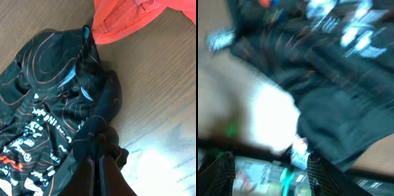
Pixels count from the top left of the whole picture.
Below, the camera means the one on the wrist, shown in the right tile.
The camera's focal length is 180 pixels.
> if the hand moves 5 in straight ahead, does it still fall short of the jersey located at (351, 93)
Yes
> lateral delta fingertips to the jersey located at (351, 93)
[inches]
4.9 right
